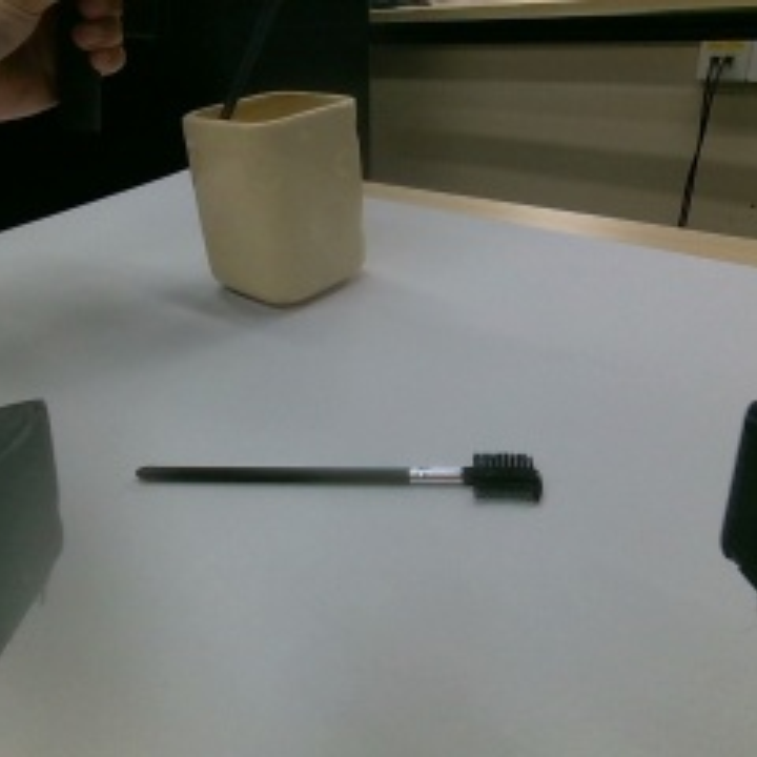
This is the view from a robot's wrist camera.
Let me know whether the cream square cup at (275, 159) exceeds 50 mm in width.
1: Yes
2: No
1
Given the black brush at (503, 477) and the cream square cup at (275, 159), return the one farther from the camera.
1: the cream square cup
2: the black brush
1
